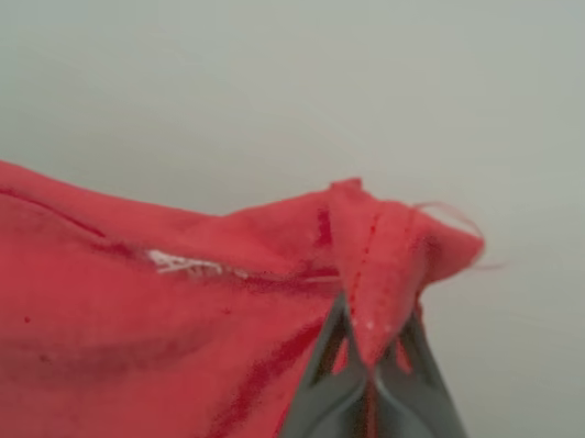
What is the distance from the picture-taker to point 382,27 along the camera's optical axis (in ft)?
0.868

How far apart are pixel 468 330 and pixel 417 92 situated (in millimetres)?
142

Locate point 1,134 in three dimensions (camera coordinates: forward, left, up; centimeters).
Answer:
(44.9, 22.1, 6.3)

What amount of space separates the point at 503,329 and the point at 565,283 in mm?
48

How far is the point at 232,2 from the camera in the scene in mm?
300

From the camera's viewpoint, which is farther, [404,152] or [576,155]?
[404,152]

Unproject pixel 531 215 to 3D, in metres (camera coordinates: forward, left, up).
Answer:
(0.261, -0.121, 0.002)

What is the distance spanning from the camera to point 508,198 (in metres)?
0.264

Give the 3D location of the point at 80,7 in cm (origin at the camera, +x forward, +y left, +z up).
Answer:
(35.4, 12.5, 12.6)

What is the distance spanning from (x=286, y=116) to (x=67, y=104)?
0.172 metres

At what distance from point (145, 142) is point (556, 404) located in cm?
30.9

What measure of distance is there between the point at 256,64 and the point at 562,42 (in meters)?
0.158

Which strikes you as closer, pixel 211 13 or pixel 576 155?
pixel 576 155

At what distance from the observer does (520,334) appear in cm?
29.0

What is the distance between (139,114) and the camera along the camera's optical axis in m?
0.367

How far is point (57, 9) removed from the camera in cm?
36.4

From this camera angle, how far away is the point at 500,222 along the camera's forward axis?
270 mm

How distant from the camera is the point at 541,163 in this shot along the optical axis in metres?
0.249

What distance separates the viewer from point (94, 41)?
36.0 cm
